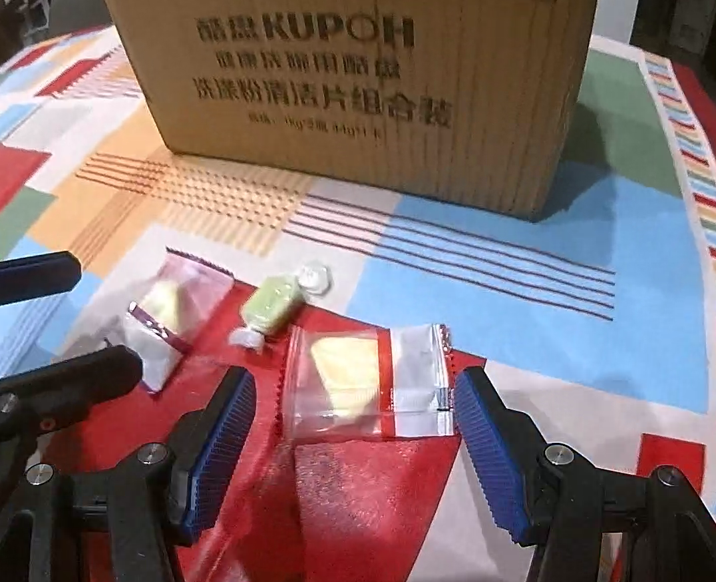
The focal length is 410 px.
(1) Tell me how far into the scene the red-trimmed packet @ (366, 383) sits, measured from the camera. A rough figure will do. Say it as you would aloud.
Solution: fourteen centimetres
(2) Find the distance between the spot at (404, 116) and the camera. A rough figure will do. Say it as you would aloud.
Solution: sixteen centimetres
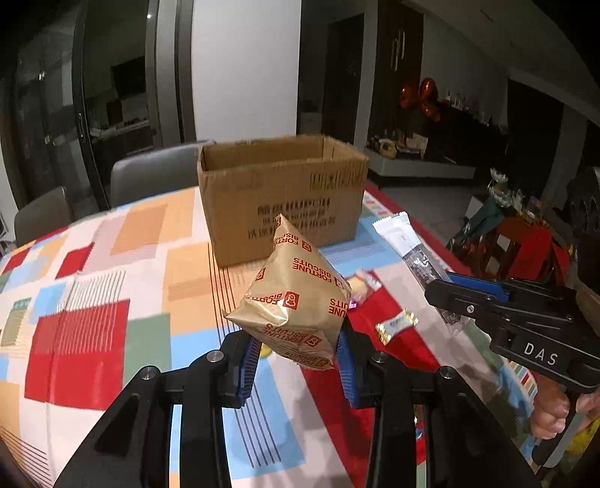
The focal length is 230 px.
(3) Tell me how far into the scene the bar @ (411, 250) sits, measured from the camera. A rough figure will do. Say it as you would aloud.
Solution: sixteen centimetres
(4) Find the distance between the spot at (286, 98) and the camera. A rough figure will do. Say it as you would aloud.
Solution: one hundred eleven centimetres
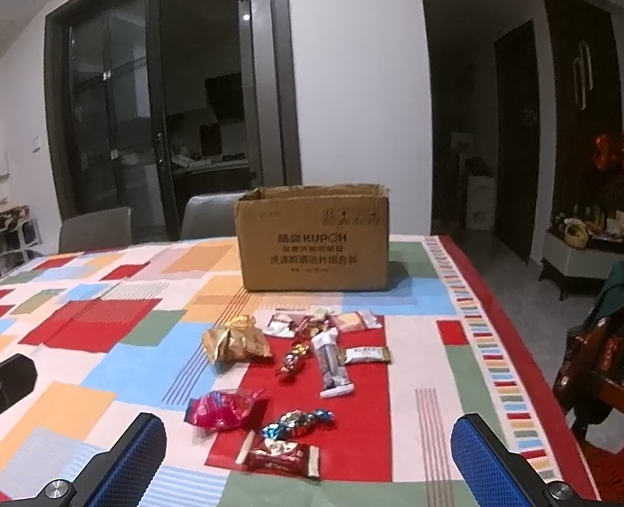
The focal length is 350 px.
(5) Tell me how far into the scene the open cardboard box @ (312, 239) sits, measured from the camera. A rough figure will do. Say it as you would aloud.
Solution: fifty-two centimetres
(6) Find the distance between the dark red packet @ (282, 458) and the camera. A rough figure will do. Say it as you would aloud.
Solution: twenty-three centimetres
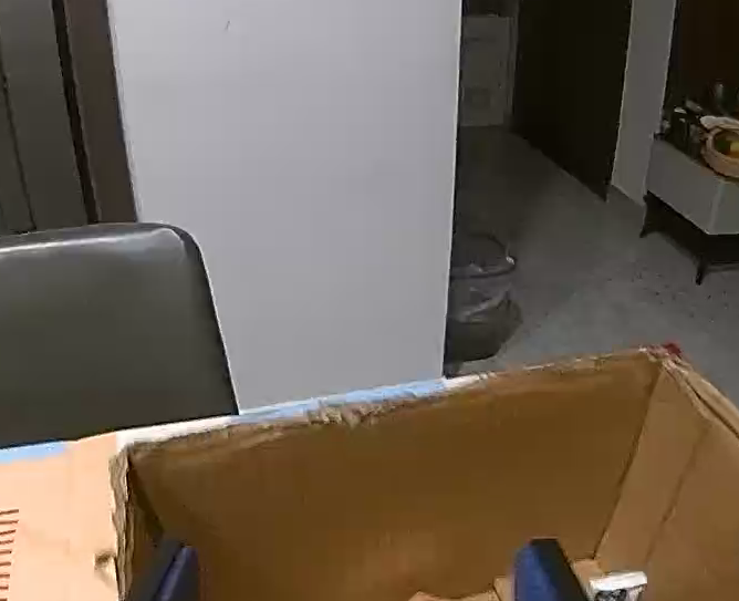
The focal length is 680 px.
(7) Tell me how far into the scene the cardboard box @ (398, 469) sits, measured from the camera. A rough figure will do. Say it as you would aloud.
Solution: twenty-six centimetres
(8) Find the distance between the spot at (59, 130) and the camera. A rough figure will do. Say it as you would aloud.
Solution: one hundred fifteen centimetres
